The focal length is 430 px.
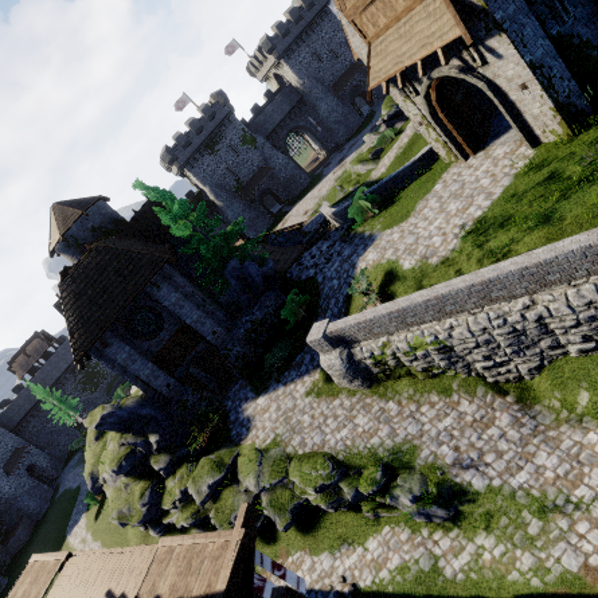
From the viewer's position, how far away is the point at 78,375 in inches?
2367

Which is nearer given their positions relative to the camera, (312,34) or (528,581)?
(528,581)

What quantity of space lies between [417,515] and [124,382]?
50.7 meters

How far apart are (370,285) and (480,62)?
26.6 feet

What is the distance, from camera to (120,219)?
33.6 m

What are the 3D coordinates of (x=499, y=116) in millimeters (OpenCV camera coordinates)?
(8433, -7765, 18600)

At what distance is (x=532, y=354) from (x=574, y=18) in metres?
9.99

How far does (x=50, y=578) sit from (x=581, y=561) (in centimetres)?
1812

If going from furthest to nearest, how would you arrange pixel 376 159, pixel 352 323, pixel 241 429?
pixel 376 159 → pixel 241 429 → pixel 352 323

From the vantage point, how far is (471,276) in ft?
42.4

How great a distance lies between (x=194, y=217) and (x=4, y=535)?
4520cm

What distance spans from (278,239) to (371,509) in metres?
20.9

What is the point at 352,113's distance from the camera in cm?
6153

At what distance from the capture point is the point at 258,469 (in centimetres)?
1821

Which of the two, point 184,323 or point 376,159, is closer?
point 184,323

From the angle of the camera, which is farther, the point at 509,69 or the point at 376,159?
the point at 376,159

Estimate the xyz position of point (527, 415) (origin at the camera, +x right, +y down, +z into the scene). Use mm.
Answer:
(6923, 3554, 13530)

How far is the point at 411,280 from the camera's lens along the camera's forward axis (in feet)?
52.1

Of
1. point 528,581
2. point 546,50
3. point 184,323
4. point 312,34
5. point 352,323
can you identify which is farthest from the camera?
point 312,34

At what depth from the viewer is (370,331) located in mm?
16129

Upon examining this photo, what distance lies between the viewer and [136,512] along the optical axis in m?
22.6

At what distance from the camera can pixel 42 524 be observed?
44418 millimetres

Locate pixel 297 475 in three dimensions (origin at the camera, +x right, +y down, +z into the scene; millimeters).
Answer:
(-99, 6844, 16848)
